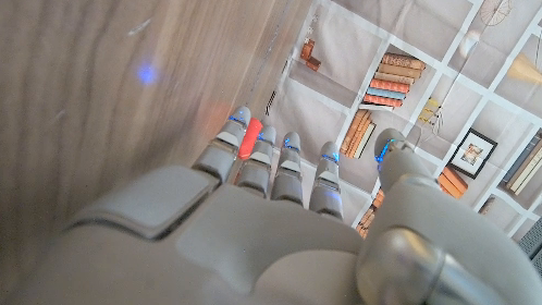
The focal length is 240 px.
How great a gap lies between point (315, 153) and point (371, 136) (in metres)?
0.163

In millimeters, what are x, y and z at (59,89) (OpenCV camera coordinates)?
(-72, -20, 94)

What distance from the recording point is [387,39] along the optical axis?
556 mm

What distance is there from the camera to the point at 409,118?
1.982 ft

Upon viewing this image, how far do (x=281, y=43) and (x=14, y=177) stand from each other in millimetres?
408

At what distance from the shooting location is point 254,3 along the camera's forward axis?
224 millimetres

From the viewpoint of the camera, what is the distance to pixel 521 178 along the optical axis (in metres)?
0.598

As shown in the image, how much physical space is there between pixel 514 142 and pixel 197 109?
0.803 meters

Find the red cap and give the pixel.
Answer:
[253, 137]

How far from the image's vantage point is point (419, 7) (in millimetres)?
522

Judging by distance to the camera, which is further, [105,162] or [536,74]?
[536,74]

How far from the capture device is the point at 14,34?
0.244 feet

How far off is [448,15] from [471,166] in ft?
1.243

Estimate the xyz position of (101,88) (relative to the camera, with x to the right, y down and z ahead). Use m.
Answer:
(-0.069, -0.025, 0.111)

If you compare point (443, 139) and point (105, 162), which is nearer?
point (105, 162)

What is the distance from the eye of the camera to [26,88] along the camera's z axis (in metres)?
0.084

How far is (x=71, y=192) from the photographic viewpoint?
0.125 m

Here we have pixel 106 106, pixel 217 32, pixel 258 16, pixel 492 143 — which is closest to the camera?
pixel 106 106
